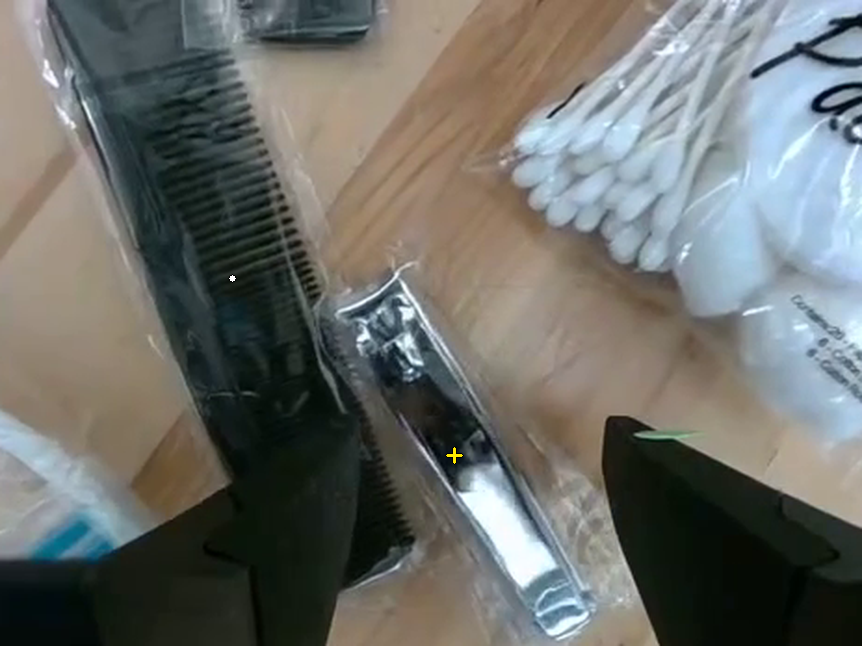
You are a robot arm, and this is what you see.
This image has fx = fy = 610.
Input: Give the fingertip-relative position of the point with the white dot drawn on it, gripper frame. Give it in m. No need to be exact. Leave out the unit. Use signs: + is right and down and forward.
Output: -0.05, -0.03, 0.02
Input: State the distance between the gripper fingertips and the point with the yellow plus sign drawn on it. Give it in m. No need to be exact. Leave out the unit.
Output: 0.01
